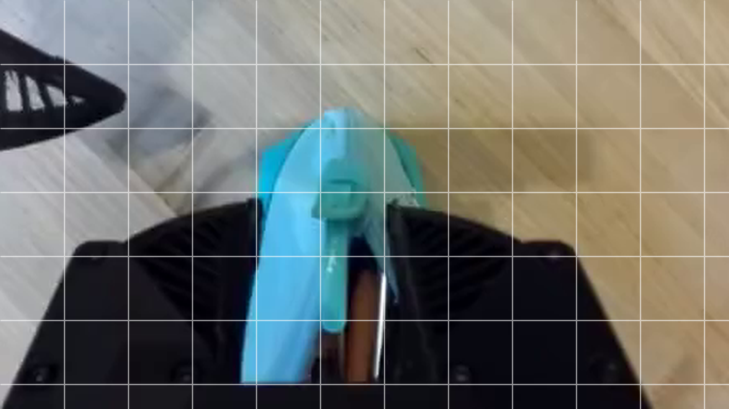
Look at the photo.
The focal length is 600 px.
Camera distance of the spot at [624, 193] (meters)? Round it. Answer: about 0.31 meters
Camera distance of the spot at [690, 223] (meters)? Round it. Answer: about 0.32 meters
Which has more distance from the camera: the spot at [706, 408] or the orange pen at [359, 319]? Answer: the spot at [706, 408]
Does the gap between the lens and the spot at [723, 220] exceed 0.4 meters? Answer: no
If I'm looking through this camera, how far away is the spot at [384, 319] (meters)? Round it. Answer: about 0.26 meters
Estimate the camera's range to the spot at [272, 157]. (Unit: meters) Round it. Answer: about 0.28 meters
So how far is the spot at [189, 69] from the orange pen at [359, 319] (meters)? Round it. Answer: about 0.15 meters
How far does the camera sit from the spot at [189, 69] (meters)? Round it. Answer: about 0.29 meters
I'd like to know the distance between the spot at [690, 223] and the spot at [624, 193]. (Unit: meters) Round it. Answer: about 0.04 meters
